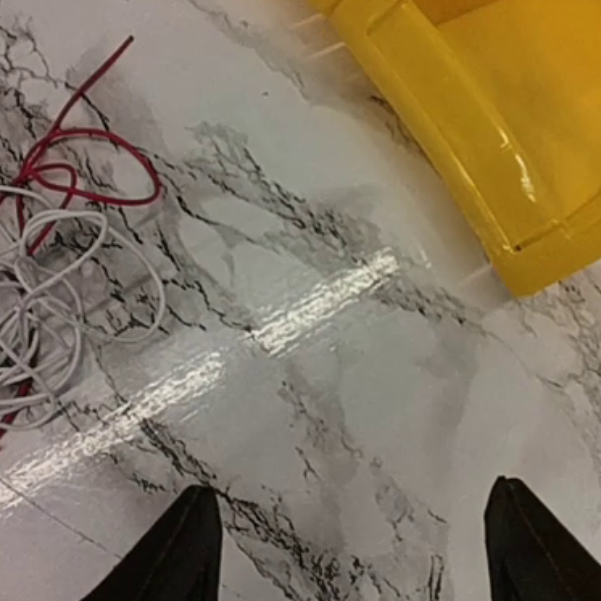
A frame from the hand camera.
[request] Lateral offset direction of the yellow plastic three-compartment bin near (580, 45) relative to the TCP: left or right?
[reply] right
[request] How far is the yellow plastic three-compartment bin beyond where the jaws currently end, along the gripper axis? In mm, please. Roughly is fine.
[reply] approx. 193 mm
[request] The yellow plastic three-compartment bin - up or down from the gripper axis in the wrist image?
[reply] up
